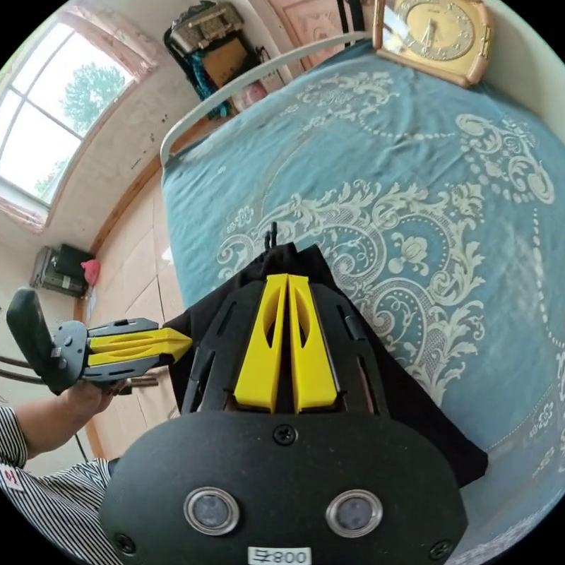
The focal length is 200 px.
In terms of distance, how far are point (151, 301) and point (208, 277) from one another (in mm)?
1558

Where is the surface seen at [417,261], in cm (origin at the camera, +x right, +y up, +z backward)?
(19.5, 3.0, -24.7)

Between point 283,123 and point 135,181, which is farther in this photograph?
point 135,181

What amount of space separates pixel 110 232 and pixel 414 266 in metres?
4.164

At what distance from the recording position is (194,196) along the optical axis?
497 mm

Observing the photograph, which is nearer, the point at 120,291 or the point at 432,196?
the point at 432,196

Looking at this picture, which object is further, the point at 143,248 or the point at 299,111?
the point at 143,248

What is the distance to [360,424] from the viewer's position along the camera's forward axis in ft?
0.154

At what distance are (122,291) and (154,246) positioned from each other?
0.738 metres

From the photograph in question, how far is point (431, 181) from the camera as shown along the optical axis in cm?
26.1

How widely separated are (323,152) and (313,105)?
23.9 cm

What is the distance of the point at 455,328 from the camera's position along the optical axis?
0.663ft

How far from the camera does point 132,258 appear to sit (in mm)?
1979

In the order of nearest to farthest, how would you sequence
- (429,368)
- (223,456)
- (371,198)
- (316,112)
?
(223,456) < (429,368) < (371,198) < (316,112)

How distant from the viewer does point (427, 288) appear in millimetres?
233

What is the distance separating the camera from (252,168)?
1.436 ft

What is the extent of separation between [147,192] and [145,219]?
64.3 cm

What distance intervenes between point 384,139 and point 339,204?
7.78 inches

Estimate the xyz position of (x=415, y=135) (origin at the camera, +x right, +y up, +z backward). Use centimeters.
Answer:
(27.6, 30.7, -29.0)

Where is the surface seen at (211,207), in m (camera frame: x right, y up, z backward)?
(-0.175, 0.182, -0.452)

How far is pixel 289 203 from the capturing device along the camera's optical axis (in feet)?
1.195

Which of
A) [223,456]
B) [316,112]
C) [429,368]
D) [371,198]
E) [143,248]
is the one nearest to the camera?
[223,456]

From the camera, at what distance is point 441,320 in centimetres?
21.3
